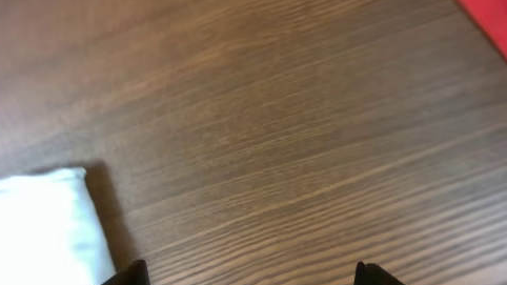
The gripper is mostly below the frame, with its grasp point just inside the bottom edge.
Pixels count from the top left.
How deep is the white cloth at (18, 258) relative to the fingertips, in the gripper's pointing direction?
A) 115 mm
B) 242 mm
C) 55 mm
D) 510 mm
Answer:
A
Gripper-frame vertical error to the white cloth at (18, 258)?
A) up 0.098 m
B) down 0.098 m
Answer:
B
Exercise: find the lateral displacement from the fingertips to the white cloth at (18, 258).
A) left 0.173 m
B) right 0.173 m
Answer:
A
